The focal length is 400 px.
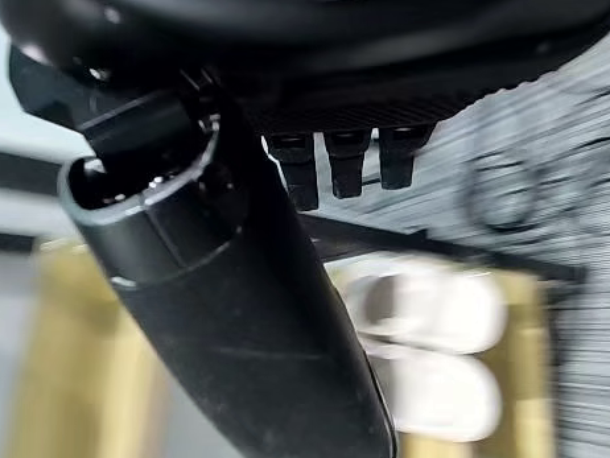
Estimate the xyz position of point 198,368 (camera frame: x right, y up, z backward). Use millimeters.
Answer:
(-19, -25, -72)

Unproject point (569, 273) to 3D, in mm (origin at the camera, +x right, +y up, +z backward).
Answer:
(451, -76, -688)

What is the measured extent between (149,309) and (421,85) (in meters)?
0.055

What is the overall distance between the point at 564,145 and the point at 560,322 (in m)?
0.319

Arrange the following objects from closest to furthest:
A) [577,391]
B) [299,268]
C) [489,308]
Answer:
[299,268]
[489,308]
[577,391]

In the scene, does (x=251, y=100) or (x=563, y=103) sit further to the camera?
(x=563, y=103)

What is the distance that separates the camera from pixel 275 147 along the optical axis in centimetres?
10.7

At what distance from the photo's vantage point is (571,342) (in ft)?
2.253

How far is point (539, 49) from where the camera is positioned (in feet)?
0.178

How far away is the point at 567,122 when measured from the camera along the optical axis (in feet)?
2.434

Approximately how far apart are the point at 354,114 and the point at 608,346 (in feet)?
2.545

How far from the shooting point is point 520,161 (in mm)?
813

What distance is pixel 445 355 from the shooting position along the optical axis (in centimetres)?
45.6

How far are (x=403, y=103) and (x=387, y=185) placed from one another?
7.2cm

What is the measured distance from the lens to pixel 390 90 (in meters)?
0.062

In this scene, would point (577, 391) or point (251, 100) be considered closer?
point (251, 100)

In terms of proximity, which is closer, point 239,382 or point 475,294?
point 239,382

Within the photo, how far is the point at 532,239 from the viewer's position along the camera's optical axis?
2.527 ft

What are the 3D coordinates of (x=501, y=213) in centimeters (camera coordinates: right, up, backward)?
(40.6, 3.3, -83.3)

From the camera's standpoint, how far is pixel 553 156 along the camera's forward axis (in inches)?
29.67

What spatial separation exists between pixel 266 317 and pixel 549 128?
0.870 meters

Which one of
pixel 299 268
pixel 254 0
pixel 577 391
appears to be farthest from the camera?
pixel 577 391
